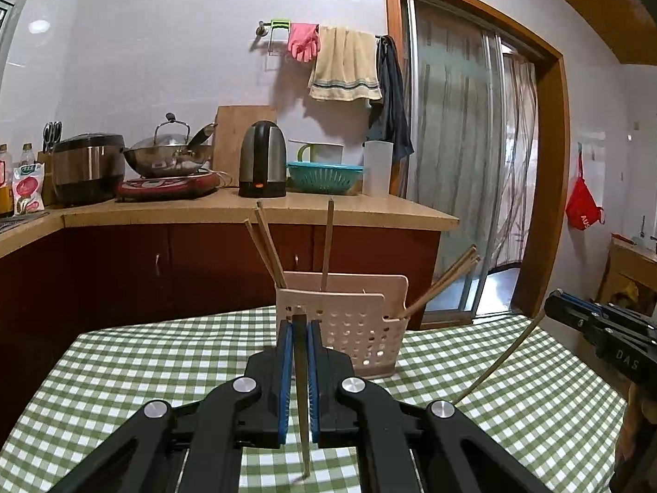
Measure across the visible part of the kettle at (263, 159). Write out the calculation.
Actual span ≈ 14.3 cm
Opposite edges: (239, 158), (287, 160)
Apparent span = sqrt((287 - 239)^2 + (160 - 158)^2) = 48 px
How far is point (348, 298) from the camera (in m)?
0.341
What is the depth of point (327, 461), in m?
0.257
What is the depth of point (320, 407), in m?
0.070
